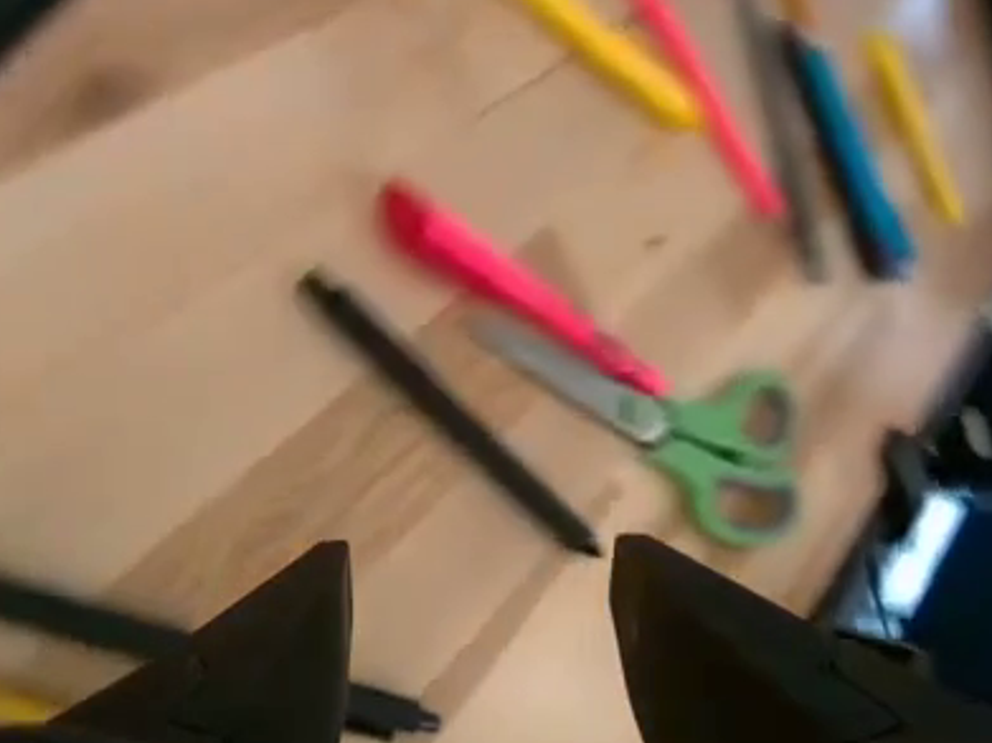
Question: In 3D, how far are the fingertips from the pink pen at (430, 234)? (in cm) Format: JSON
Answer: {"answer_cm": 14.8}

Question: Which direction and how far sideways to align the fingertips with the grey pen at (757, 31)? (in cm) Format: JSON Count right as positive.
Answer: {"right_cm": 13.8}

Question: What's the forward offset of the grey pen at (757, 31) from the fingertips along the tool axis? (in cm) Format: JSON
Answer: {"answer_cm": 29.9}

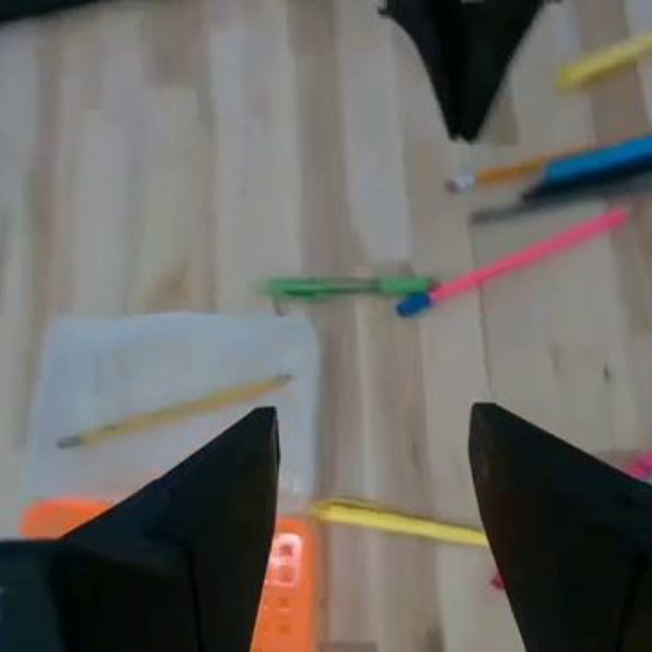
Question: In 3D, how far are the fingertips from the yellow pencil at (236, 395)? (in cm) Format: JSON
Answer: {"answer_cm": 33.9}

Question: Which direction and how far sideways to align the fingertips with the pink pencil at (609, 220)? (in cm) Format: JSON Count right as positive.
Answer: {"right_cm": 18.7}

Question: What's the forward offset of the pink pencil at (609, 220) from the fingertips along the tool axis? (in cm) Format: JSON
Answer: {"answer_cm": 31.6}

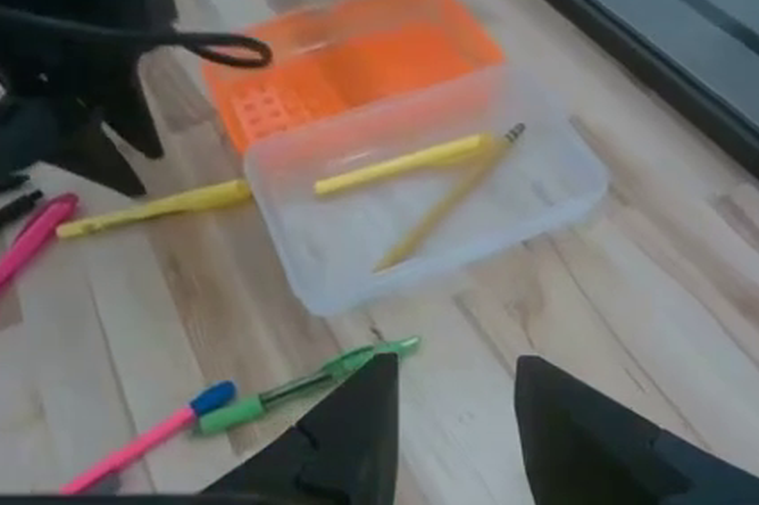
Question: In 3D, how far are the fingertips from the yellow pencil at (404, 248)? (in cm) Format: JSON
Answer: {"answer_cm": 27.9}

Question: Which direction and how far sideways to align the fingertips with the yellow pen at (216, 195)? (in cm) Format: JSON Count right as positive.
Answer: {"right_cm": -14.3}

Question: What's the forward offset of the yellow pen at (216, 195) from the fingertips along the tool axis? (in cm) Format: JSON
Answer: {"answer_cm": 30.5}

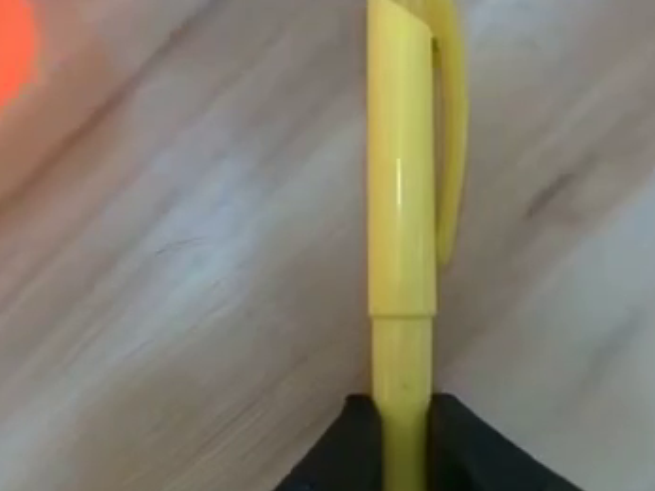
Question: In 3D, how far are the fingertips from the yellow pen? (in cm) Format: JSON
Answer: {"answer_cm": 6.3}

